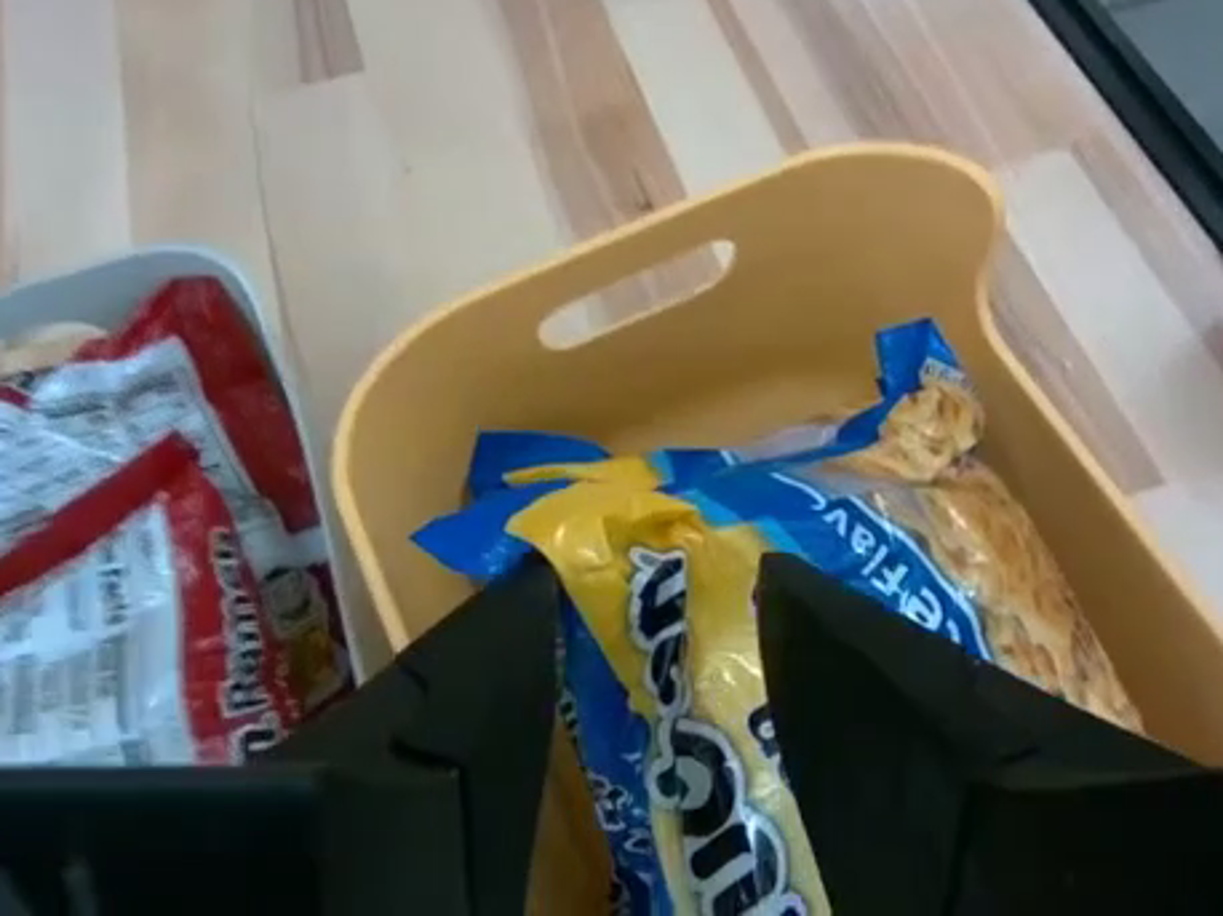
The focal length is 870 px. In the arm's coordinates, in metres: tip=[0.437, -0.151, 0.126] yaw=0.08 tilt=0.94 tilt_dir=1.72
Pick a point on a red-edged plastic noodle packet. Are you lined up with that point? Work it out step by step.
Red-edged plastic noodle packet: at (100, 658)
Where the gripper would land if lowered vertically: (655, 645)
Gap right in the picture ~ -0.105 m
Gap up in the picture ~ 0.011 m
Picture right, in the arm's axes = (cos(yaw), sin(yaw)) = (cos(0.08), sin(0.08)) = (0.997, 0.080)
Picture up, in the arm's axes = (-sin(yaw), cos(yaw)) = (-0.080, 0.997)
Move = gap right * picture right + gap up * picture up = -0.105 * (0.997, 0.080) + 0.011 * (-0.080, 0.997) = (-0.106, 0.003) m
Goal = tip + move = (0.437, -0.151) + (-0.106, 0.003) = (0.331, -0.148) m
Length of the move = sqrt((-0.106)**2 + 0.003**2) = 0.106 m
Lined up (within 0.02 m)? 0.106 >= 0.02, so no
